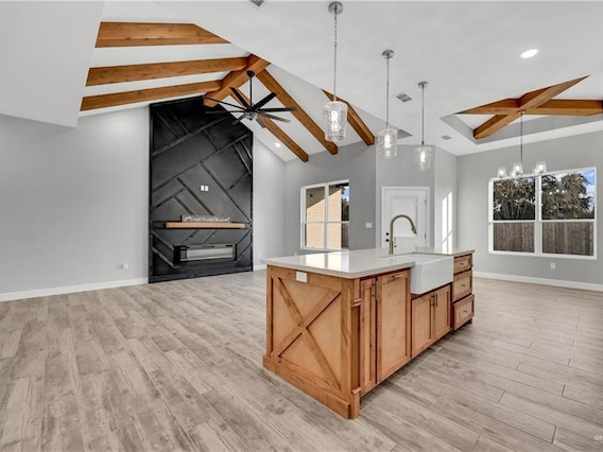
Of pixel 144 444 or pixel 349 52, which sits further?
pixel 349 52

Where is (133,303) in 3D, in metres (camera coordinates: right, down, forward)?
(-2.51, 1.17, 4.59)

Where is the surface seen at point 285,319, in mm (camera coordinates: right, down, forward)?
(-123, 733, 2331)

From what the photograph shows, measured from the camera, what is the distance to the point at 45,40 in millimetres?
3007

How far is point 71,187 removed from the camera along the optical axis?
540 centimetres

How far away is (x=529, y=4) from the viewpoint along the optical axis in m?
2.22

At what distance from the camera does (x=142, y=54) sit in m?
4.29

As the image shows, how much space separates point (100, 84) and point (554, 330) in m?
6.64

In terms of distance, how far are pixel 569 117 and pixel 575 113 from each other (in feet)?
1.39

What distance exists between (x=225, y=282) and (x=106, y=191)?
280 centimetres

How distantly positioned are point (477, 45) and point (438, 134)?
2.98 meters

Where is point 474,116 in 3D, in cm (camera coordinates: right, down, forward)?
(327, -208, 548)

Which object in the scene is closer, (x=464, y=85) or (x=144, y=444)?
(x=144, y=444)

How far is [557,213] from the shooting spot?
221 inches

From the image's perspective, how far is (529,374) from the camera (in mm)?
2302

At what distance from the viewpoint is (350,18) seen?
2500 millimetres

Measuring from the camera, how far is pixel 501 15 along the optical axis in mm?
2356

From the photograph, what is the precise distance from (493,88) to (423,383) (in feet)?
11.6

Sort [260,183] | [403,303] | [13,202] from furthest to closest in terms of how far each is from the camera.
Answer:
[260,183]
[13,202]
[403,303]

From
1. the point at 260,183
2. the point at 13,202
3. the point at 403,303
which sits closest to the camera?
the point at 403,303

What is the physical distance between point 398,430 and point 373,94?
12.2 feet

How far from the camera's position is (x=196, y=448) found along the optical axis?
1627 mm
